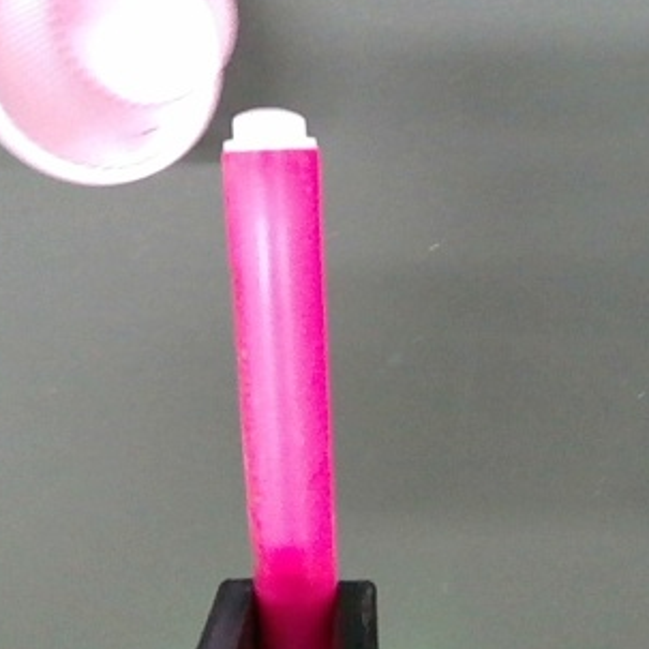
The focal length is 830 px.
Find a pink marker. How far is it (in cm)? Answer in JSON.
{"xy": [270, 161], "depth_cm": 13.4}
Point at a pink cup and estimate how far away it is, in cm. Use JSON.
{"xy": [95, 26], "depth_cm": 37.6}
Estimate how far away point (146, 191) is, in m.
0.42
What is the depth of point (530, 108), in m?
0.40
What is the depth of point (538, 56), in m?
0.39
